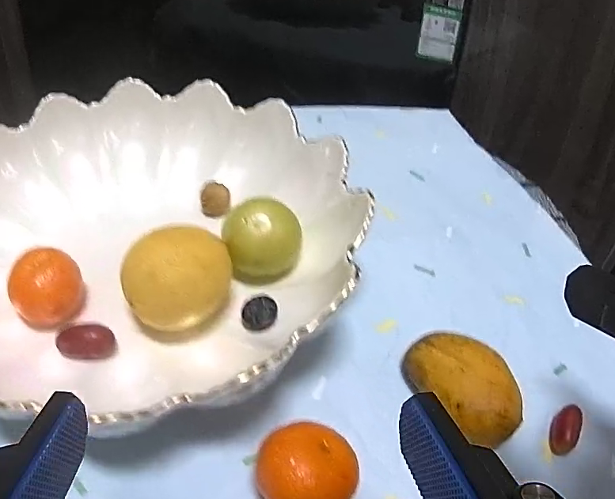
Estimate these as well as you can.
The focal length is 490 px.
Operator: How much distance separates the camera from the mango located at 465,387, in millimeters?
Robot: The depth is 225 millimeters.
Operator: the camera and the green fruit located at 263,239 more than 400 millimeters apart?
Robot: No.
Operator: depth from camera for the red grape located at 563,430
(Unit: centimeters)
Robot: Roughly 22.8 centimeters from the viewpoint.
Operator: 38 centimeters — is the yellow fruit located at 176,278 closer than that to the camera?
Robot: Yes.
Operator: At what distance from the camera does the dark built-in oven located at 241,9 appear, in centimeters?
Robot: 52.0 centimeters, roughly.
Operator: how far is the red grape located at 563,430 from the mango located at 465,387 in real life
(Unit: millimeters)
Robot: About 72 millimeters.
